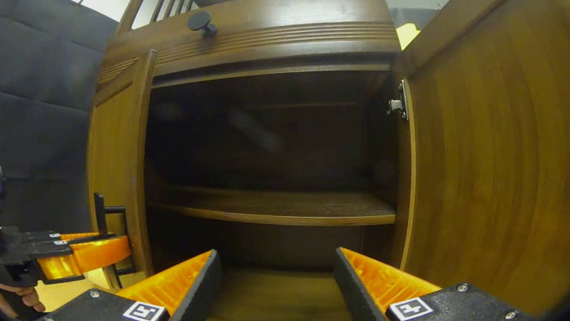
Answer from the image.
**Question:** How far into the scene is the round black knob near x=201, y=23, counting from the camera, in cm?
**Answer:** Measured from the camera, the round black knob near x=201, y=23 is 27.0 cm away.

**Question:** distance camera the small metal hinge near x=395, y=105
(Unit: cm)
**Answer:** Along the camera's viewing axis, the small metal hinge near x=395, y=105 is 25.5 cm out.

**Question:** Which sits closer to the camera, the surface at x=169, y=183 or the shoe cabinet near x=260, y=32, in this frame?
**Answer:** In the comparison between the surface at x=169, y=183 and the shoe cabinet near x=260, y=32, the closer to the camera is the shoe cabinet near x=260, y=32.

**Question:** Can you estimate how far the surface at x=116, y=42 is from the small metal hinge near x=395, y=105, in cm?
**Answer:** The distance separating the small metal hinge near x=395, y=105 and the surface at x=116, y=42 is roughly 53.9 cm.

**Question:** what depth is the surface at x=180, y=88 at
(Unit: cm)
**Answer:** The estimated depth of the surface at x=180, y=88 from the camera is 34.9 cm.

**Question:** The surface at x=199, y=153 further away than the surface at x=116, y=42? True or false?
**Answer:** true

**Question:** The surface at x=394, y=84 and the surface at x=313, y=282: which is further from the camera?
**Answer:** Of the surface at x=394, y=84 and the surface at x=313, y=282, the one with the larger depth is the surface at x=313, y=282.

